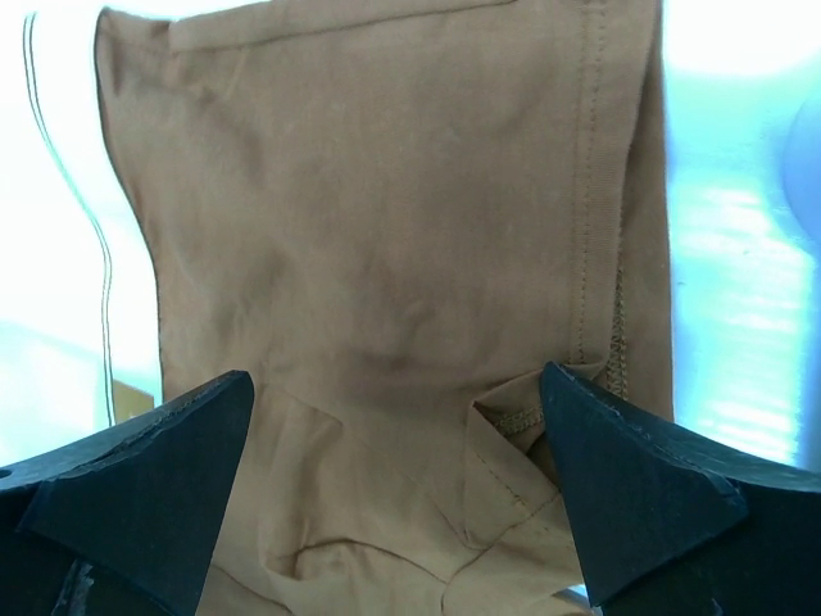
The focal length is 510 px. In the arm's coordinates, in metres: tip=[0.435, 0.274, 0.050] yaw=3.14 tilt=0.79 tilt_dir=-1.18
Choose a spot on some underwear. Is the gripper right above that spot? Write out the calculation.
Underwear: at (385, 231)
Going straight down, the gripper lands at: (417, 362)
Gap right in the image ≈ -0.010 m
Gap up in the image ≈ 0.042 m
Image right, in the arm's axes = (cos(yaw), sin(yaw)) = (cos(3.14), sin(3.14)) = (-1.000, 0.002)
Image up, in the arm's axes = (-sin(yaw), cos(yaw)) = (-0.002, -1.000)
Move = gap right × image right + gap up × image up = -0.010 × (-1.000, 0.002) + 0.042 × (-0.002, -1.000) = (0.010, -0.042) m
New position = tip + move = (0.435, 0.274) + (0.010, -0.042) = (0.445, 0.232) m
Distance to move = √(0.010² + (-0.042)²) = 0.043 m
Lined up (within 0.02 m)? 0.043 ≥ 0.02, so no
